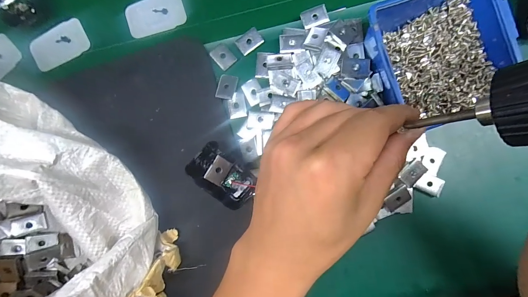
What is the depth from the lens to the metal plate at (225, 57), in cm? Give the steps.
Edges: (215, 47), (231, 66)
Real size across the view ≈ 2.8 cm
Size in pixels = sqrt((231 - 215)^2 + (66 - 47)^2) = 25 px
Focal length ≈ 260 px
Distance = focal length * real size / size in pixels = 260 * 2.8 / 25 = 29.1 cm
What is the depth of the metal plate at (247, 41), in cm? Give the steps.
Edges: (238, 48), (259, 33)
Real size across the view ≈ 2.9 cm
Size in pixels = sqrt((259 - 238)^2 + (48 - 33)^2) = 26 px
Distance = focal length * real size / size in pixels = 260 * 2.9 / 26 = 29.0 cm
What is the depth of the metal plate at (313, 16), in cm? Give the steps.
Edges: (301, 21), (327, 12)
Real size across the view ≈ 3.0 cm
Size in pixels = sqrt((327 - 301)^2 + (21 - 12)^2) = 28 px
Distance = focal length * real size / size in pixels = 260 * 3.0 / 28 = 27.9 cm
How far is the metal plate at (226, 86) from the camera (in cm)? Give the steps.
Edges: (229, 75), (223, 99)
Real size across the view ≈ 2.8 cm
Size in pixels = sqrt((229 - 223)^2 + (99 - 75)^2) = 25 px
Distance = focal length * real size / size in pixels = 260 * 2.8 / 25 = 29.1 cm
